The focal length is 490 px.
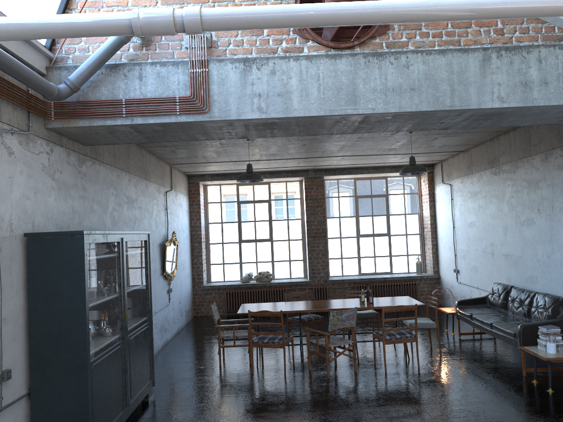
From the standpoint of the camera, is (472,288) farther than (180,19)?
Yes

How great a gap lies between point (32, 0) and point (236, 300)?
378 inches

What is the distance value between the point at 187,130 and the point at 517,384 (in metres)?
5.45

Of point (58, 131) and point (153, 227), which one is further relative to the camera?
point (153, 227)

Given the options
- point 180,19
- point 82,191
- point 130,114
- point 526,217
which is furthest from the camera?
point 526,217

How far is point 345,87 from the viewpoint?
17.2 feet

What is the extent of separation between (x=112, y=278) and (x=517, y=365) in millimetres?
6025

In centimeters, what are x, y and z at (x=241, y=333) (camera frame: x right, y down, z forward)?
(-70, 215, 857)

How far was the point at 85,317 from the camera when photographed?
460 cm

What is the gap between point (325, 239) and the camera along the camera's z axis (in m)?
13.5

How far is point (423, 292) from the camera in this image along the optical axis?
1346cm

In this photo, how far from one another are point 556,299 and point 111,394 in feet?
20.5

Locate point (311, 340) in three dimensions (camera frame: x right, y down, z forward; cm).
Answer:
(47, 204, 763)

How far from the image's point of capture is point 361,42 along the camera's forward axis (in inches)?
210

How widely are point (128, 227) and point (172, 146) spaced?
76.8 inches

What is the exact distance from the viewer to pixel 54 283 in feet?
15.2

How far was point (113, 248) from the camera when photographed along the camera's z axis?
5547 mm

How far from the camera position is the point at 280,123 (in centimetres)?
555

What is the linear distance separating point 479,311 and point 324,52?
19.2ft

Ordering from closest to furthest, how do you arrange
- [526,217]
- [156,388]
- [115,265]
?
[115,265]
[156,388]
[526,217]

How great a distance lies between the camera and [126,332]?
18.9 feet

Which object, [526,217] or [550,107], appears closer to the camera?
[550,107]

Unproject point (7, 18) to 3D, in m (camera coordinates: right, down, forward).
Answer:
(-1.14, -0.80, 2.03)
